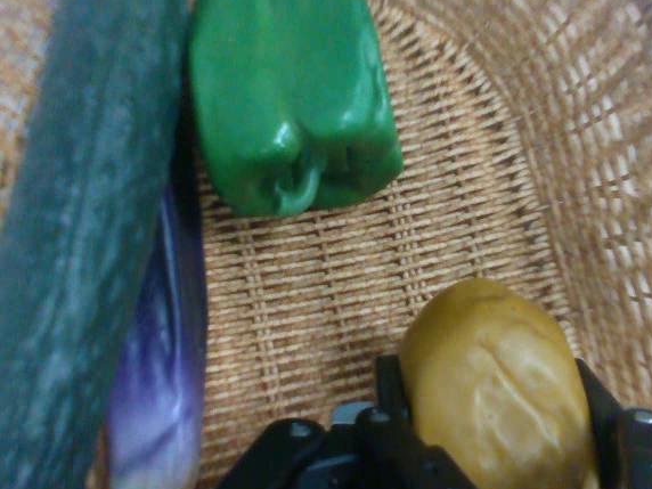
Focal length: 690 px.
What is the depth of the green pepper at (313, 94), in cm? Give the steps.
Real size ≈ 5.8 cm
Endpoints: (194, 113), (385, 83)
Apparent size = √((385 − 194)² + (113 − 83)²) = 193 px
Distance from the camera = focal length × real size ÷ apparent size = 690 × 5.8 ÷ 193 = 20.7 cm
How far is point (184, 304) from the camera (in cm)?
22.5
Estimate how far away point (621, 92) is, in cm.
24.5
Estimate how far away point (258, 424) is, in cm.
25.1
